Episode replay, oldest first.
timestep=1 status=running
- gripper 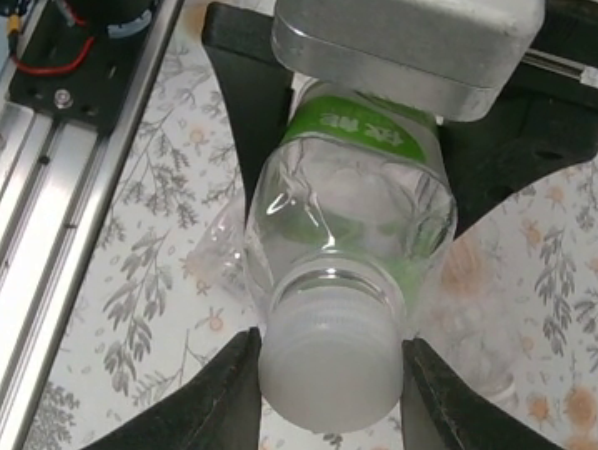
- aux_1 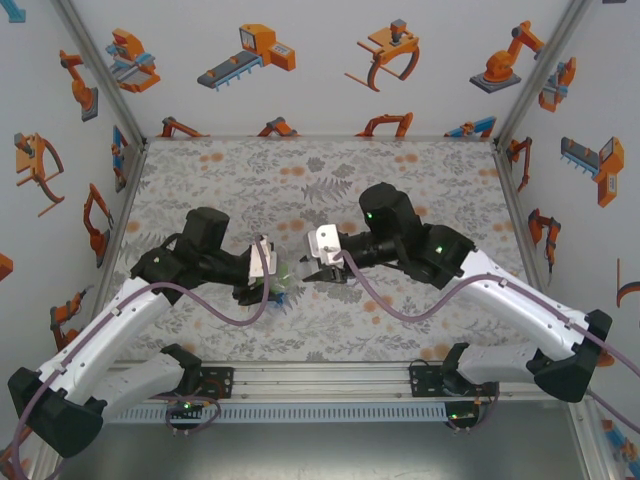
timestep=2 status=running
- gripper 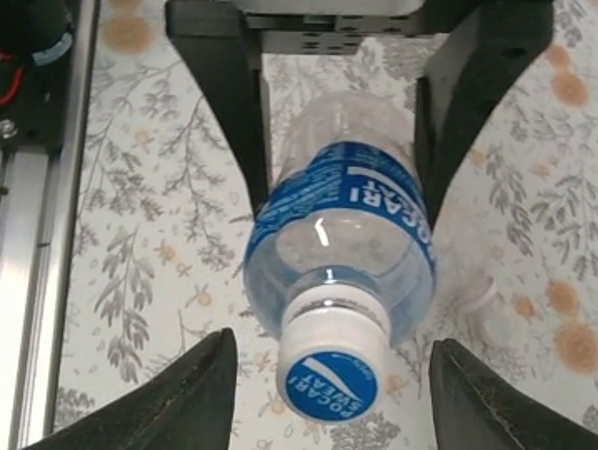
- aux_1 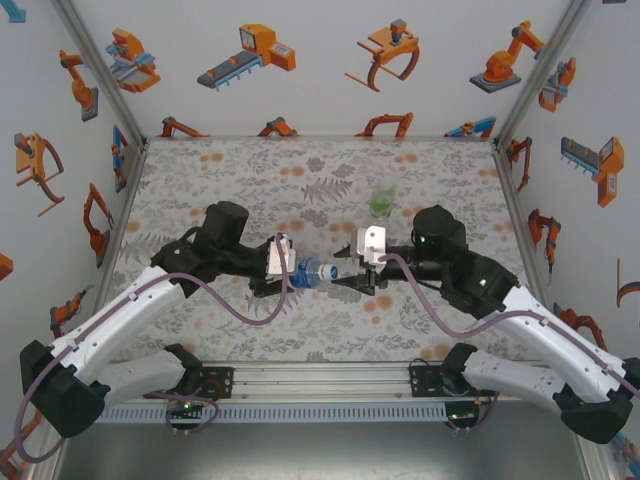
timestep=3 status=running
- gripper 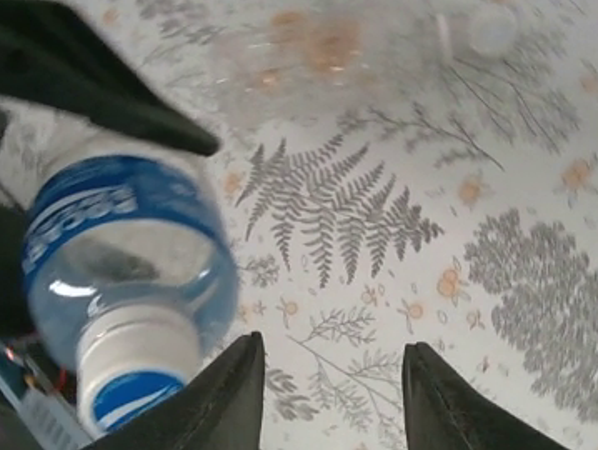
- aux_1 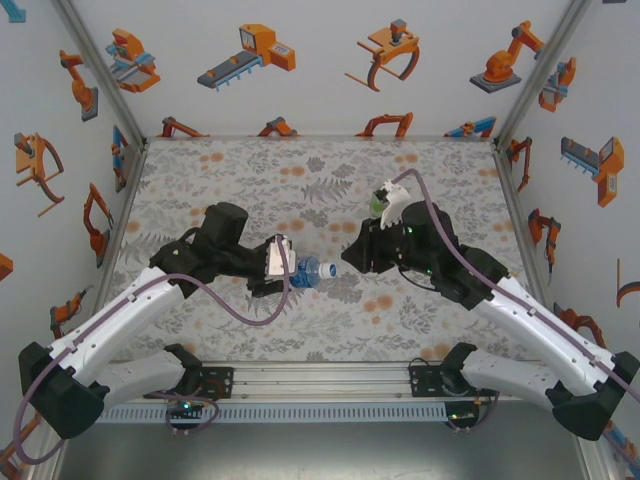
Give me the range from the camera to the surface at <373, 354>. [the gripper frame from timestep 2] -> It's 16.7 centimetres away.
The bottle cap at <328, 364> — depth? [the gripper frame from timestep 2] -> Somewhere near 16.4 centimetres.
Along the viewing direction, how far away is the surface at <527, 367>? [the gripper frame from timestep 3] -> The camera is 36.0 centimetres from the surface at <527, 367>.
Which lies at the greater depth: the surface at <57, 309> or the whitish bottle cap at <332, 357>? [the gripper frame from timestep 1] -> My answer is the surface at <57, 309>.
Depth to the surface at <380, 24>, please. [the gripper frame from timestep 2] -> 21.8 centimetres, roughly.
